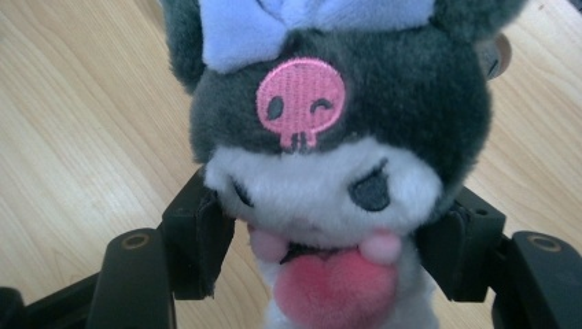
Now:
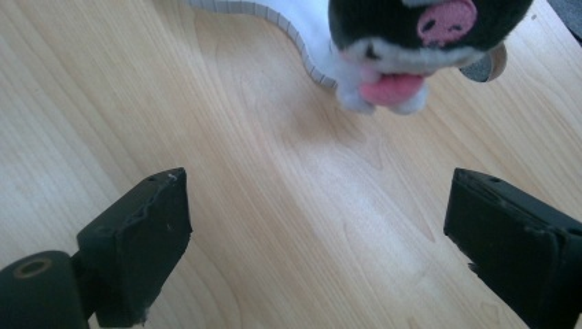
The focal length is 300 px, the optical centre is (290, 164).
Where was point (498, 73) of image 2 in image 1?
[504, 69]
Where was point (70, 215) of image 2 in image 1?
[132, 225]
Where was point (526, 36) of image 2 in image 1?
[531, 27]
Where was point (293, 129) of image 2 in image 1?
hidden
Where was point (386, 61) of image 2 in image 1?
moved
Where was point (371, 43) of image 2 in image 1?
moved
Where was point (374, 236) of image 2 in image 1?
hidden
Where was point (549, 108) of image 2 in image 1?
[561, 99]
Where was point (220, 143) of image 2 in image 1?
hidden
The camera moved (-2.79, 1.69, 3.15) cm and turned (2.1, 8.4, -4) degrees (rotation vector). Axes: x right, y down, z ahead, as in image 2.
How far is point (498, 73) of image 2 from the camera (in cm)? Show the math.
Match in image 1: (504, 69)
Lens distortion: small
With the camera's turn undone = (504, 69) rotated by (-2.1, -8.4, 4) degrees = (447, 101)
Shift in x = 447 − 498 = -51 px
Pixels from centre = 447 − 290 = 157 px
Depth = (focal length × move right − pixels from centre × move ahead) ÷ shift = (300 × (-2.79) − 157 × 3.15) ÷ (-51) = (-837 − 494.55) ÷ (-51) = -1331.55 ÷ (-51) = 26.1 cm
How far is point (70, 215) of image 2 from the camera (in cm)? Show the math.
Match in image 1: (132, 225)
Lens distortion: small
With the camera's turn undone = (132, 225) rotated by (-2.1, -8.4, 4) degrees = (64, 229)
Shift in y = 229 − 215 = 14 px
Pixels from centre = 229 − 164 = 65 px
Depth = (focal length × move down − pixels from centre × move ahead) ÷ shift = (300 × 1.69 − 65 × 3.15) ÷ 14 = (507 − 204.75) ÷ 14 = 302.25 ÷ 14 = 21.6 cm
